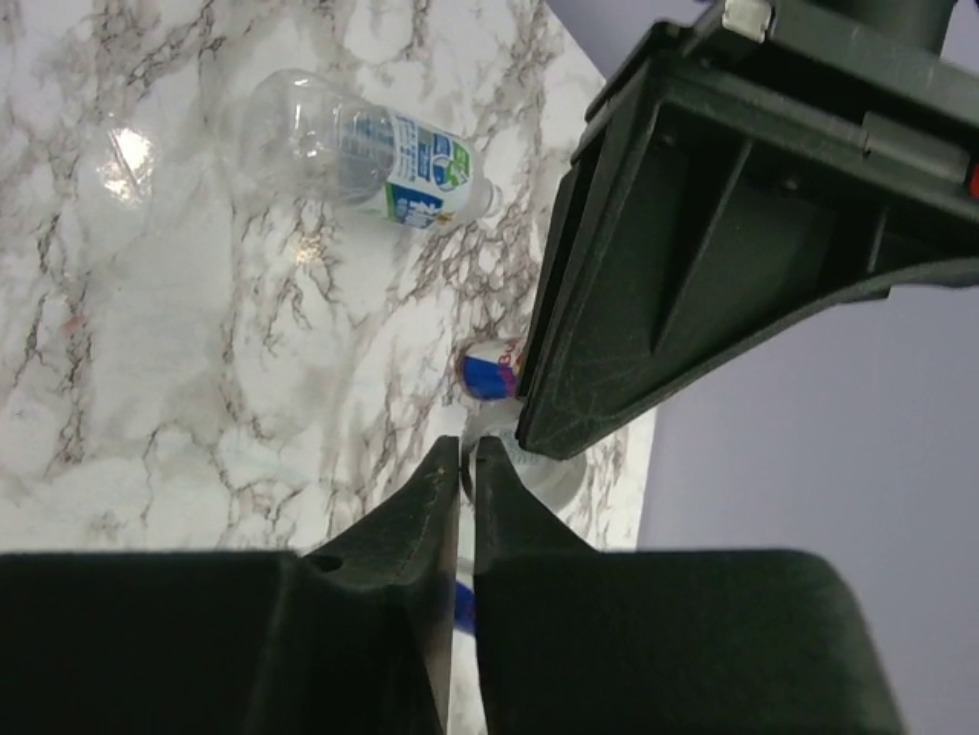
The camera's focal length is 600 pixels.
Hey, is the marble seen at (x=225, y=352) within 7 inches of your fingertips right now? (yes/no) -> No.
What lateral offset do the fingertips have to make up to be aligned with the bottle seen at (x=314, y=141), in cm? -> Left 11 centimetres.
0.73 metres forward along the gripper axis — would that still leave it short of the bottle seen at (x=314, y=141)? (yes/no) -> No.
